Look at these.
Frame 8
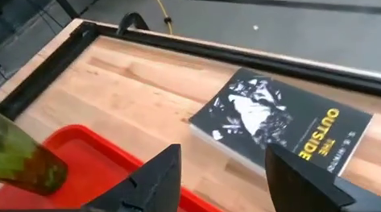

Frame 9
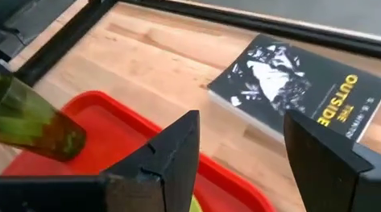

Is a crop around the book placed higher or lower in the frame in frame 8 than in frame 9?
lower
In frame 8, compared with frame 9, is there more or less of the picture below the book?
less
